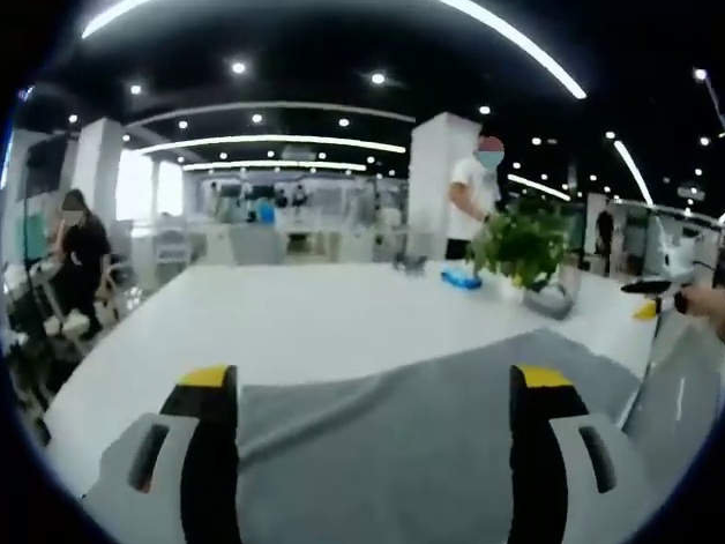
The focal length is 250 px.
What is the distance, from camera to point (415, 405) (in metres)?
0.144

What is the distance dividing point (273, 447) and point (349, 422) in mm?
59

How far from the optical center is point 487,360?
0.513 ft

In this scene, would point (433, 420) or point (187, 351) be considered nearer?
point (433, 420)

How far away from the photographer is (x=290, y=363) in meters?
0.177

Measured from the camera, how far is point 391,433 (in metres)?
0.133

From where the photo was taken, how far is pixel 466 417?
0.132m

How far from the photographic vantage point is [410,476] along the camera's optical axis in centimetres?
11.1

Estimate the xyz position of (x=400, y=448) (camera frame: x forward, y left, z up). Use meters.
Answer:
(0.125, -0.023, -0.112)

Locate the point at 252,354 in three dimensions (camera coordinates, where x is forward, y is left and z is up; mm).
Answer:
(184, 93, -69)

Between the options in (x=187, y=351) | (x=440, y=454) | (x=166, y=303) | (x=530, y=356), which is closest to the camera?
(x=440, y=454)

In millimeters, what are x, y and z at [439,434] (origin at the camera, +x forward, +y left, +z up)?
(127, -49, -105)

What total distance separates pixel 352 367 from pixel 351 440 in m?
0.054

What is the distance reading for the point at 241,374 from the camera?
171mm

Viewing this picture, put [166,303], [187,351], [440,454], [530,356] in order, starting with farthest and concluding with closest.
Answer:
1. [166,303]
2. [187,351]
3. [530,356]
4. [440,454]

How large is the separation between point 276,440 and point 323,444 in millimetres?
35

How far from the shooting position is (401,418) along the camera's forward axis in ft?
0.458

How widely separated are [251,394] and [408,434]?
119 millimetres

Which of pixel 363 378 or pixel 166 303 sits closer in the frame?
pixel 363 378

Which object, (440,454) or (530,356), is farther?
(530,356)

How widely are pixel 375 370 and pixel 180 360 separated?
0.190 metres

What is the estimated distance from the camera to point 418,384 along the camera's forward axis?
0.507 ft
